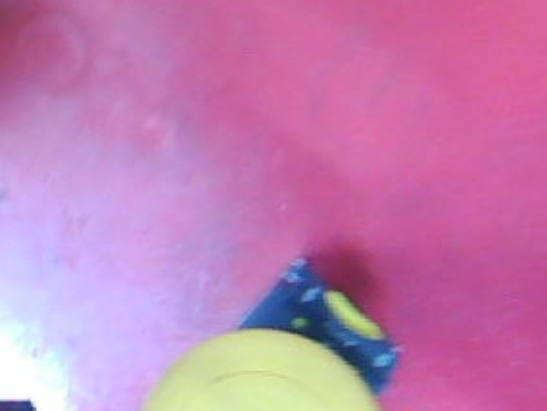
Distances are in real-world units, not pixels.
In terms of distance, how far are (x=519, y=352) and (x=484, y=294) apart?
0.59 inches

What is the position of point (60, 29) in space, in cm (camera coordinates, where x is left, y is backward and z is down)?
(4.7, -21.7, -3.9)

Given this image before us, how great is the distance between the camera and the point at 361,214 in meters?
0.213

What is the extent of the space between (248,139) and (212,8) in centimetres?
3.0

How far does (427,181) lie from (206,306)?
0.057m

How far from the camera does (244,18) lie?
0.213 metres

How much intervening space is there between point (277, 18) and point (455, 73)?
4.1 centimetres

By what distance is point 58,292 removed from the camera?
22.0 cm

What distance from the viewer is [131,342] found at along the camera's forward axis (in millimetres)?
219

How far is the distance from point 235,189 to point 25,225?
48 mm

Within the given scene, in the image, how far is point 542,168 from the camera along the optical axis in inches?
8.20

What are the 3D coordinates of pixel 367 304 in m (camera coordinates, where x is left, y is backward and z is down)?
(-0.021, -0.214, 0.022)

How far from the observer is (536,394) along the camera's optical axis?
0.211 meters

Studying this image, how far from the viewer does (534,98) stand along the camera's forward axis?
0.682 ft

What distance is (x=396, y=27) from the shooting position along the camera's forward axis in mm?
210

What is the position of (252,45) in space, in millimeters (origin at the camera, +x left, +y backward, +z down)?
(5, -213, -35)

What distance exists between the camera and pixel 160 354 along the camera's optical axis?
21.9 centimetres

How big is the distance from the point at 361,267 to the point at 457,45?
0.053 metres
